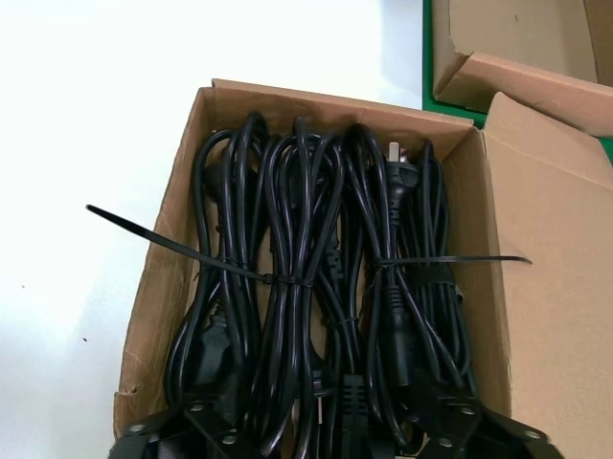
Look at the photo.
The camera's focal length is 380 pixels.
Q: From this vantage point, how far off is the spot at pixel [380, 287] in inches? Reply in plain English.
A: About 9.3 in from the camera.
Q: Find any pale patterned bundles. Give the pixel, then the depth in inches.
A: The camera can't see the pale patterned bundles from here.
Q: Is the spot at pixel [122, 248] less than 5 in away from where the picture was taken?
A: no
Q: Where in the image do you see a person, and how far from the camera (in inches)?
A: I don't see any person in this image.
Q: How far would I have to move to get from the spot at pixel [513, 43] to the bundles seen at [321, 430] in a straight line in inches? Reply in plain English.
A: My estimate is 15.2 in.
Q: How far into the scene is the box seen at [168, 277], counting from the camera in inches? Reply in plain English.
A: I'd say 8.5 in.
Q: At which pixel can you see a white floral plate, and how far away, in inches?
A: No white floral plate in view, so I can't say.
